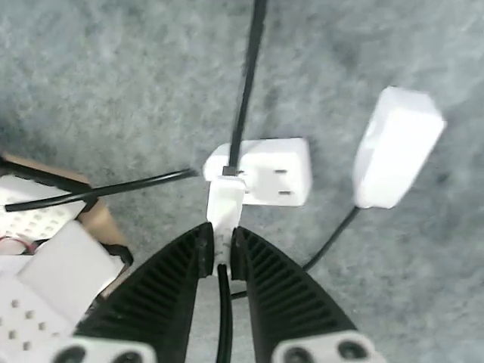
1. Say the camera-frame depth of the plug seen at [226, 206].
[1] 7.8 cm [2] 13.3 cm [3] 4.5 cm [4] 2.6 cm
2
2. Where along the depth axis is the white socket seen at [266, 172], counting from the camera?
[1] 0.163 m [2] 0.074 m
1
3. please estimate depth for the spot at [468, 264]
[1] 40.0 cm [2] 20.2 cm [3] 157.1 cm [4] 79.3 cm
2
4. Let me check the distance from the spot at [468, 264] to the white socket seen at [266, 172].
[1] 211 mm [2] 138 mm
2
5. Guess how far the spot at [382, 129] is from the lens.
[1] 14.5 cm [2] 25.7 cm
1
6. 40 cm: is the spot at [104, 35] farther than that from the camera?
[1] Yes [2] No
2
